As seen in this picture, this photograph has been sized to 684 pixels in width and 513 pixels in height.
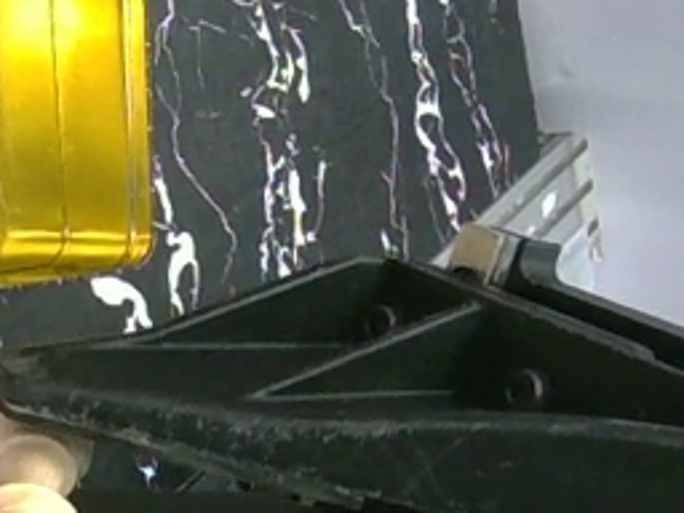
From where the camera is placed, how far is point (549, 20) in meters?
0.790

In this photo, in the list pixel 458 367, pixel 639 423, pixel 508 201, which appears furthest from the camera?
pixel 508 201

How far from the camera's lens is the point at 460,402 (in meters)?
0.183

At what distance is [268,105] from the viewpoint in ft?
1.880

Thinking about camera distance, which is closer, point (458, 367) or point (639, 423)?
point (639, 423)

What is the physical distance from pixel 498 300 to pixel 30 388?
0.235 feet

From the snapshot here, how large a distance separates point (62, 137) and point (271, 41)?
15.6 centimetres

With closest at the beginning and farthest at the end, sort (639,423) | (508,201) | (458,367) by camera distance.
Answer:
(639,423) → (458,367) → (508,201)

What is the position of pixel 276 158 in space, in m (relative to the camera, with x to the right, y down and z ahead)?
(-0.033, -0.047, 0.581)

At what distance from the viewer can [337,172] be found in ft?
2.050

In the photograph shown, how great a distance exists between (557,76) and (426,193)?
0.157 metres

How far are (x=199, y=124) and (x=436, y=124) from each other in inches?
8.11

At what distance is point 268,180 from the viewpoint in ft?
1.890

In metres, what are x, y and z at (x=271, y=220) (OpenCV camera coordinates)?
(-0.036, -0.017, 0.580)

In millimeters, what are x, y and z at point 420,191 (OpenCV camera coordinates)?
(40, -35, 694)

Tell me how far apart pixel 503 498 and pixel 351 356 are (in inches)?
1.15

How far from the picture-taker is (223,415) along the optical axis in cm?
15.4

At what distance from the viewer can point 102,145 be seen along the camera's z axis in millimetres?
436

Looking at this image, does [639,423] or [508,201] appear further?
[508,201]

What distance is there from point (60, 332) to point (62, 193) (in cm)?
5.9

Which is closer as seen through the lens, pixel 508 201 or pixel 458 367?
pixel 458 367

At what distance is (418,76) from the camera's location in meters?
0.686

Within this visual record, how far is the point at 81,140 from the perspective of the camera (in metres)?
0.442
